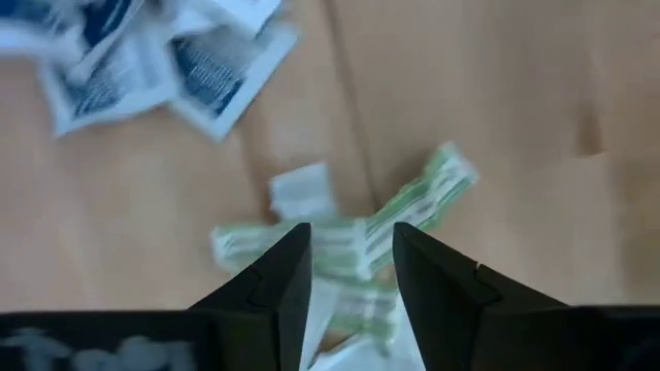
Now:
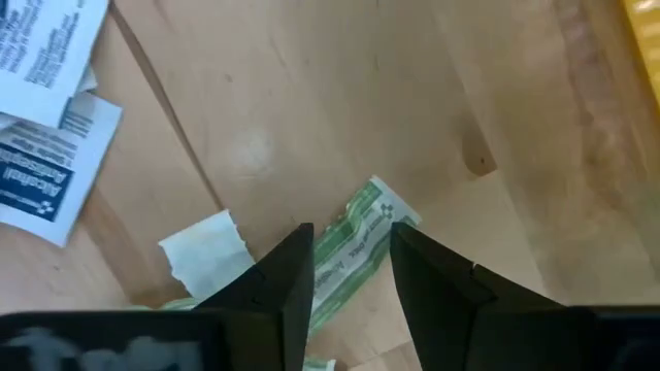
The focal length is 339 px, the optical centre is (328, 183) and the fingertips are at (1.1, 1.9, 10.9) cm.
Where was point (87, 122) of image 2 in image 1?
[271, 40]
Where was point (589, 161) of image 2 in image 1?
out of view
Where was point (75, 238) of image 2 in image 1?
[229, 138]
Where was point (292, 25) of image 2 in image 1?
out of view
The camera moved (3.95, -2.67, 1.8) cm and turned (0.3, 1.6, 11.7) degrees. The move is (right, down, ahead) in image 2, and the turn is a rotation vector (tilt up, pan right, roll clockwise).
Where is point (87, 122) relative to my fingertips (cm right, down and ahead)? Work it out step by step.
In image 1: (271, 40)
Lens distortion: small
Corrected for the turn = (271, 40) rotated by (-0.3, -1.6, -11.7) degrees = (234, 57)
Parallax in x = 234 - 87 = 147 px
Pixels from centre = 234 - 328 = -94 px
Depth = (focal length * move right - pixels from centre * move ahead) / parallax = (339 * 3.95 - (-94) * 1.8) / 147 = (1339.05 - (-169.2)) / 147 = 1508.25 / 147 = 10.3 cm
Right of the camera = (x - centre x) * depth / focal length = (87 - 328) * 10.3 / 339 = -7.3 cm
Down from the camera = (y - centre y) * depth / focal length = (122 - 183) * 10.3 / 339 = -1.9 cm
Offset = (right, down, depth) - fingertips = (-7.3, -1.9, 10.3) - (1.1, 1.9, 10.9) = (-8.4, -3.8, -0.6) cm
Between the fingers? no
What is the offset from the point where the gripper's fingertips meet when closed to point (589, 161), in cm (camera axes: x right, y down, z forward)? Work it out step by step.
In image 1: out of view, so can't triangulate
Depth: about 10.9 cm
Right of the camera = (x - centre x) * depth / focal length = (589 - 328) * 10.9 / 339 = 8.4 cm
Down from the camera = (y - centre y) * depth / focal length = (161 - 183) * 10.9 / 339 = -0.7 cm
Offset = (right, down, depth) - fingertips = (8.4, -0.7, 10.9) - (1.1, 1.9, 10.9) = (7.3, -2.6, 0.0) cm
Between the fingers? no
